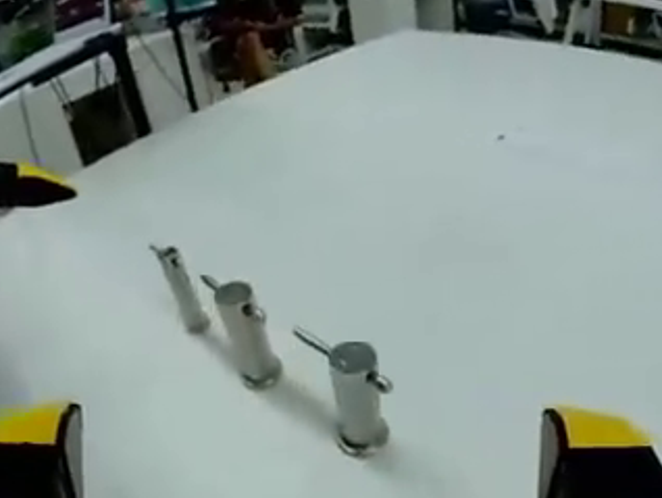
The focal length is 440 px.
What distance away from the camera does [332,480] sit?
0.19 metres

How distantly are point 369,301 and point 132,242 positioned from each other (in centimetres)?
23.2

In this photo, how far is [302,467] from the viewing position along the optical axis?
0.20m

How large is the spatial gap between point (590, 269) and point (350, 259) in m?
0.18

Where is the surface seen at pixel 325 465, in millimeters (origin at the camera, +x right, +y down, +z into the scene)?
(-1, 105, 197)

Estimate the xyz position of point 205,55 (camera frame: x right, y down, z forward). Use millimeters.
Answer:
(-665, -1039, 2144)

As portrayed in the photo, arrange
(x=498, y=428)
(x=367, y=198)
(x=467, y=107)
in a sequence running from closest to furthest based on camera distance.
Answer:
(x=498, y=428), (x=367, y=198), (x=467, y=107)

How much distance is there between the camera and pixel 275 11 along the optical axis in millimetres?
2200

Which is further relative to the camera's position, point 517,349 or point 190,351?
point 190,351

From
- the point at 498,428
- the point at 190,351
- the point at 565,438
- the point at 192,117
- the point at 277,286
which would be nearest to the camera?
the point at 565,438

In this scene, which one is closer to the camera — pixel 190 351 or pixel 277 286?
pixel 190 351

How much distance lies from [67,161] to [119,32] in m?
1.48

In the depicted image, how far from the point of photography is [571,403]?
0.658ft

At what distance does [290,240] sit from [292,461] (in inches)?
7.53

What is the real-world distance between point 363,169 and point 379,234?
0.12 meters

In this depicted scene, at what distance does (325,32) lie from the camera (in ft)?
12.00

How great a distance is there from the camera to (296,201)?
0.41m

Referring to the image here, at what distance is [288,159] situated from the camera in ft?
1.58

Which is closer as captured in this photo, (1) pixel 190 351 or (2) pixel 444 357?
(2) pixel 444 357

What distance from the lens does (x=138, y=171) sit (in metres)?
0.52

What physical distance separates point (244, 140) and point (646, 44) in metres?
4.59

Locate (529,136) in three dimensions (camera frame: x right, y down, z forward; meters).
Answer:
(0.230, -0.124, 0.459)

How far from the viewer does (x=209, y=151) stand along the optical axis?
0.54 meters
